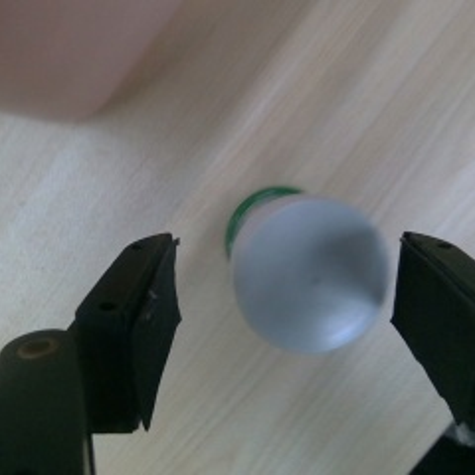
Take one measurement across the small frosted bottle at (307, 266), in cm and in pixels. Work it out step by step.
Actual size ~ 4.0 cm
Edges: (307, 194), (307, 353)
Apparent size = 353 - 194 = 159 px
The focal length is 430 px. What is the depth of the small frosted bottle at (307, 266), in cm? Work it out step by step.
Depth = focal length * actual size / apparent size = 430 * 4.0 / 159 = 10.8 cm
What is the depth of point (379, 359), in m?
0.177
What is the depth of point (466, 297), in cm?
7.6
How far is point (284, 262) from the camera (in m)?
0.106
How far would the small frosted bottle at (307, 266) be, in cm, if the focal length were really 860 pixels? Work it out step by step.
Depth = focal length * actual size / apparent size = 860 * 4.0 / 159 = 21.6 cm
